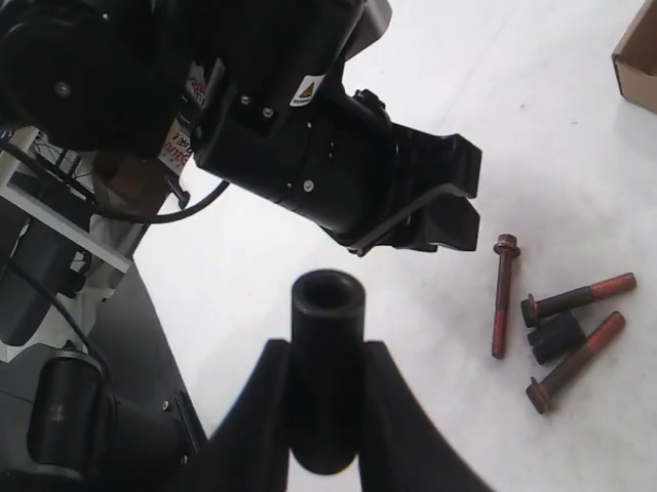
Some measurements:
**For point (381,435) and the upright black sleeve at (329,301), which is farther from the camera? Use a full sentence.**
Between point (381,435) and the upright black sleeve at (329,301), the object deeper in the scene is the upright black sleeve at (329,301).

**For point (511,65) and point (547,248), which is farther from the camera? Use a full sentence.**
Between point (511,65) and point (547,248), the object deeper in the scene is point (511,65).

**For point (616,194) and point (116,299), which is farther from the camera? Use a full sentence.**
Between point (616,194) and point (116,299), the object deeper in the scene is point (116,299).

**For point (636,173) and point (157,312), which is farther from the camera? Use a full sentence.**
Between point (636,173) and point (157,312), the object deeper in the scene is point (157,312).

